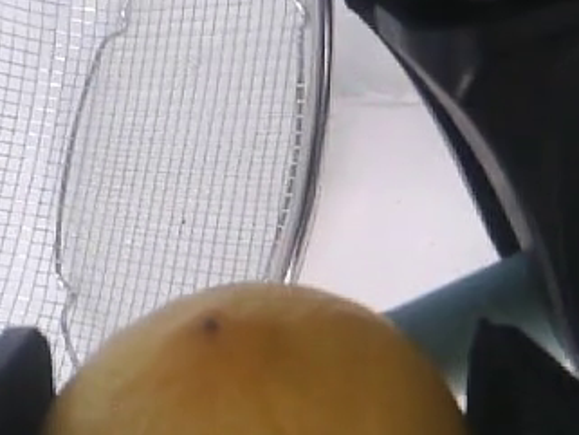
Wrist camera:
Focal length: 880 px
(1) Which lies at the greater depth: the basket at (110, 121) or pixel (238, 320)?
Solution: The basket at (110, 121)
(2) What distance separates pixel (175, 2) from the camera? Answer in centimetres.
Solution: 39.7 centimeters
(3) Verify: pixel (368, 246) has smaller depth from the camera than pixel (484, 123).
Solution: No
